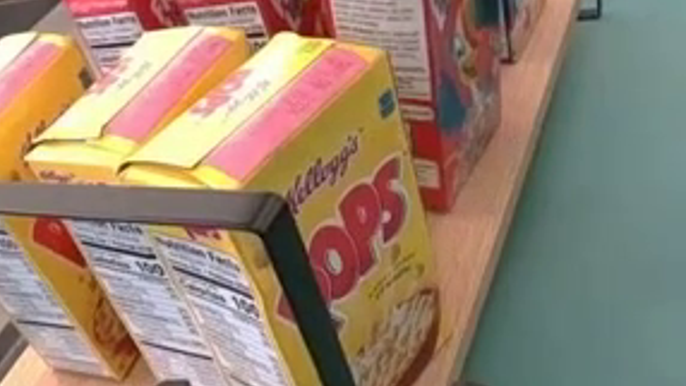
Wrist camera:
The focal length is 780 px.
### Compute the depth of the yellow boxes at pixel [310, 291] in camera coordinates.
Its depth is about 0.165 m.

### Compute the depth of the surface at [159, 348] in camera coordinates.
Its depth is about 0.271 m.

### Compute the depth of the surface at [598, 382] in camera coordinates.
Its depth is about 0.313 m.

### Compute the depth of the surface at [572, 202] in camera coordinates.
Its depth is about 0.397 m.

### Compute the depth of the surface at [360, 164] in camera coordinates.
Its depth is about 0.224 m.

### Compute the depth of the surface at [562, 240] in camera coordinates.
Its depth is about 0.378 m.

